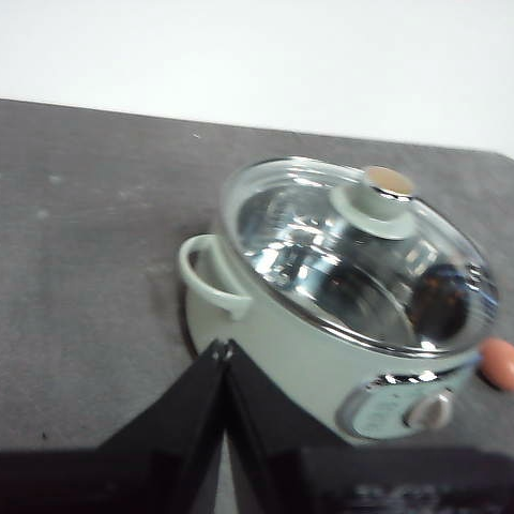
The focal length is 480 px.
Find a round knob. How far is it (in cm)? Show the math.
Location: (433, 411)
Endpoints: (405, 420), (452, 405)
Span in the image = √((452 − 405)² + (420 − 405)²) = 49 px
Real span ≈ 3.4 cm
Distance from the camera = focal length × real span / span in the image = 480 × 3.4 / 49 = 33.3 cm
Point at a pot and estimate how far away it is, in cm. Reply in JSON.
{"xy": [357, 297], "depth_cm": 50.5}
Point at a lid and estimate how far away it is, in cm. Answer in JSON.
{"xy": [312, 256], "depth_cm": 50.4}
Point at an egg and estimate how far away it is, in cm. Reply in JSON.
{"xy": [504, 366], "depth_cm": 49.8}
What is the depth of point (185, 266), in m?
0.345
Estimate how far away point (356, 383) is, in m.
0.329
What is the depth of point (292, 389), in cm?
34.8
